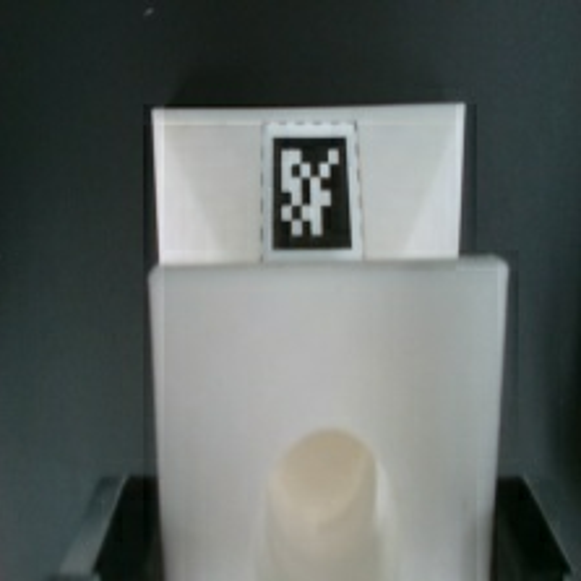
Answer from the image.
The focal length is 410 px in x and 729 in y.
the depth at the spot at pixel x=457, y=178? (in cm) 12.1 cm
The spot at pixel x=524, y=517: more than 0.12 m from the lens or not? nope
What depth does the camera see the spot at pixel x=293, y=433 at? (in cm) 8.0 cm
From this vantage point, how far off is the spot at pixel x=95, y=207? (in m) 0.125 m
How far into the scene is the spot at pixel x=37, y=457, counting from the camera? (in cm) 13.4 cm
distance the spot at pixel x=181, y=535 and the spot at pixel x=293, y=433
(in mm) 25 mm
